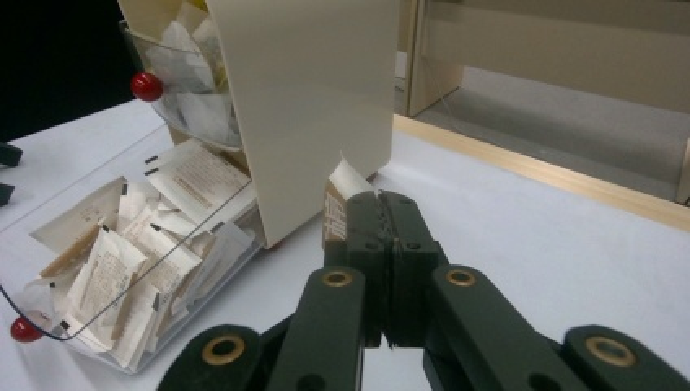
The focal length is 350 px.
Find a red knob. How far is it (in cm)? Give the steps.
Position in the image: (145, 85)
Opposite edges: (131, 87), (161, 87)
Size in pixels = 161 - 131 = 30 px
Real size: about 1.7 cm
Depth = focal length * real size / size in pixels = 350 * 1.7 / 30 = 19.8 cm
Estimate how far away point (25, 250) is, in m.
0.236
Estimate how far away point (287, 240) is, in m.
0.298
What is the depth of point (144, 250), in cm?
22.7
